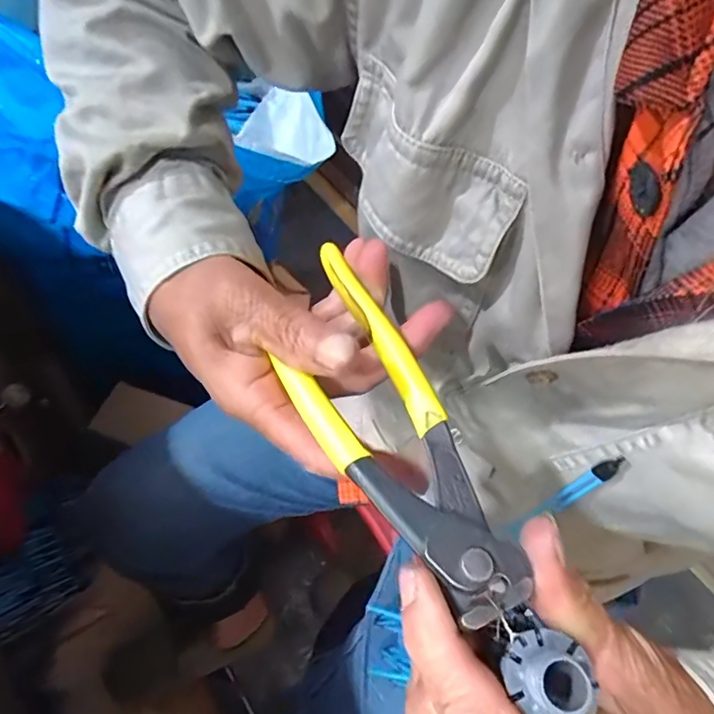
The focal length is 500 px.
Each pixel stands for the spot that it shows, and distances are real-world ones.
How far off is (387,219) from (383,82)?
6.0cm

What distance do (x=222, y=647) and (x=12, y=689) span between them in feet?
0.82

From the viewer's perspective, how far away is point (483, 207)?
0.20 m

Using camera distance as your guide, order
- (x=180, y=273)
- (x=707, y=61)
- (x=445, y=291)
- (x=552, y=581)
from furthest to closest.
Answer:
(x=445, y=291)
(x=180, y=273)
(x=552, y=581)
(x=707, y=61)

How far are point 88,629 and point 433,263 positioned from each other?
74.2cm

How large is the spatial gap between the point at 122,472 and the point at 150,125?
1.083 ft

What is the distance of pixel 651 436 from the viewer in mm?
208

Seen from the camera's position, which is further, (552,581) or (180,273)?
(180,273)

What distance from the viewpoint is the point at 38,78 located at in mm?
410

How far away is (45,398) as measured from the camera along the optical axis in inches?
33.53

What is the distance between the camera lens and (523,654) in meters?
0.14

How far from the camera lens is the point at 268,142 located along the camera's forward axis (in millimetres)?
650

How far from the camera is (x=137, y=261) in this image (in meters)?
0.22

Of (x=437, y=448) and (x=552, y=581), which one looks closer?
(x=552, y=581)

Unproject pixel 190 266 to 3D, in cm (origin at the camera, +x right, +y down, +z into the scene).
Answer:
(-7.0, -3.8, 21.0)

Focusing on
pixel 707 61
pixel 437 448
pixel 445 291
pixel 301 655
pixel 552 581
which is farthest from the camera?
pixel 301 655

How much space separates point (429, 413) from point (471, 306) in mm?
82

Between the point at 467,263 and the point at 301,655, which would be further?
the point at 301,655

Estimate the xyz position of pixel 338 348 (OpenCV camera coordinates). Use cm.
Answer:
(-0.7, -0.3, 17.9)

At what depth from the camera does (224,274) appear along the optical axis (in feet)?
0.66

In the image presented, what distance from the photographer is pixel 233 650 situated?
71.1 cm

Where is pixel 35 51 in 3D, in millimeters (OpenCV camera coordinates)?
(-254, -241, 396)

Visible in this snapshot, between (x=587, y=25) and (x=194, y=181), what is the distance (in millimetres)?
168
